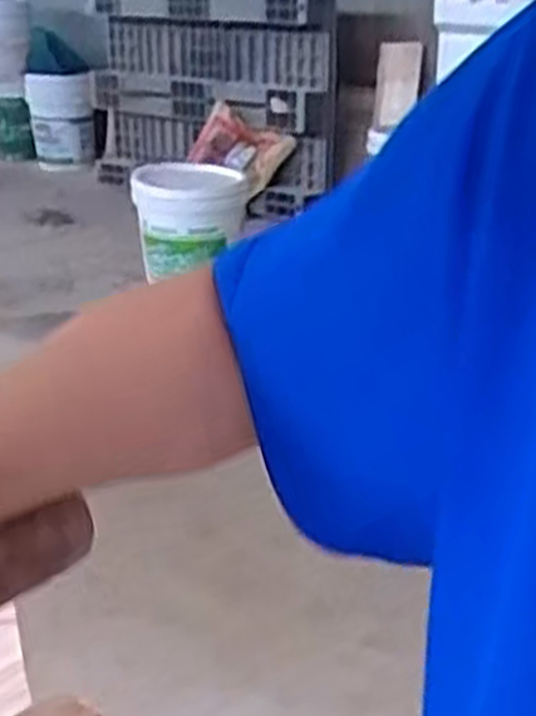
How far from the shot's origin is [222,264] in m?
0.400

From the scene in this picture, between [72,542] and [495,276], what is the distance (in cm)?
20.8

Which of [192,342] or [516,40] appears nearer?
[516,40]

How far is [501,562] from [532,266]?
2.99 inches

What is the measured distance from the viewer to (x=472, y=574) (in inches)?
9.93

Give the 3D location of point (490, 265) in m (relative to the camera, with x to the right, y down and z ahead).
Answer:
(0.059, -0.024, 0.253)

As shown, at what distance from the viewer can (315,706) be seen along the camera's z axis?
118.8cm

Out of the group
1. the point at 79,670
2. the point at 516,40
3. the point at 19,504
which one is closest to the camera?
the point at 516,40

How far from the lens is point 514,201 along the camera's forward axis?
244mm

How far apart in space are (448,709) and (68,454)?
0.606ft

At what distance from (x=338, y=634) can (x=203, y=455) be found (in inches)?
37.84

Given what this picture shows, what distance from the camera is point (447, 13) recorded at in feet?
5.527

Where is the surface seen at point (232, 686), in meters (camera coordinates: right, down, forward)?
(-0.047, 0.425, 1.206)

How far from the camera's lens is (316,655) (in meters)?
1.279

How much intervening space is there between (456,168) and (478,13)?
1.548 meters

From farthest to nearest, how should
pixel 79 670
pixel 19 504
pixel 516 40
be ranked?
1. pixel 79 670
2. pixel 19 504
3. pixel 516 40

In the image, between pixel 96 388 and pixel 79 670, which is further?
pixel 79 670

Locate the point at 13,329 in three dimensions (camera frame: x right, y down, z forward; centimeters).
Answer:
(-66.5, -6.9, 258.6)

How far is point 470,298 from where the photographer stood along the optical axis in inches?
10.34

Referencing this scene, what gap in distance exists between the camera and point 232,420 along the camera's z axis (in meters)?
0.424

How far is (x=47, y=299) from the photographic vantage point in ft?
9.429
